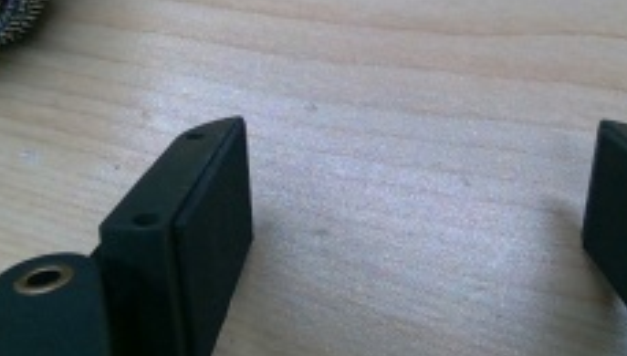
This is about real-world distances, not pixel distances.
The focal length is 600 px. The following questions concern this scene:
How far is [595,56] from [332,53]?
56mm

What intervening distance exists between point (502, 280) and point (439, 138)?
0.030m

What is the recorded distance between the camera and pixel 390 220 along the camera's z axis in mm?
108

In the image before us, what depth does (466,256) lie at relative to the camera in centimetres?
10.4

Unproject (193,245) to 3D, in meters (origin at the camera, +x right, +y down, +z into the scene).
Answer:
(-0.013, 0.007, 0.070)

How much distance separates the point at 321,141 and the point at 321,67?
0.017 m

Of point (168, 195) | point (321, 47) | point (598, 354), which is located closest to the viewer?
point (168, 195)

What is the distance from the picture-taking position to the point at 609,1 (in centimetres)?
12.5

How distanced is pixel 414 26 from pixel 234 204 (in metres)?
0.063

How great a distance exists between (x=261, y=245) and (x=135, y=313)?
41mm

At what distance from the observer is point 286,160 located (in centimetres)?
11.5

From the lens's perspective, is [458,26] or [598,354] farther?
[458,26]

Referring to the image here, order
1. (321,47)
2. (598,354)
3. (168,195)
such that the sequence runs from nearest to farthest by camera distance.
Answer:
(168,195) < (598,354) < (321,47)

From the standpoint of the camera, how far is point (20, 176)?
0.387 ft

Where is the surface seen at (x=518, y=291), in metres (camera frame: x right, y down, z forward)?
(0.035, 0.019, 0.100)

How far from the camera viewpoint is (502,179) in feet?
0.359

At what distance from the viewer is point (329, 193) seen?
11.1 cm

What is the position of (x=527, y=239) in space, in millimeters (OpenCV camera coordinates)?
(38, 11, 104)

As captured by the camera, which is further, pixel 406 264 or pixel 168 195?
pixel 406 264

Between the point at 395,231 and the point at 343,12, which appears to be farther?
the point at 343,12

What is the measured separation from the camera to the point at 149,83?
12.5 centimetres

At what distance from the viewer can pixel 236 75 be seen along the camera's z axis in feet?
0.407

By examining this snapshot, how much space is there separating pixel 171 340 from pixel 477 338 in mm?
53
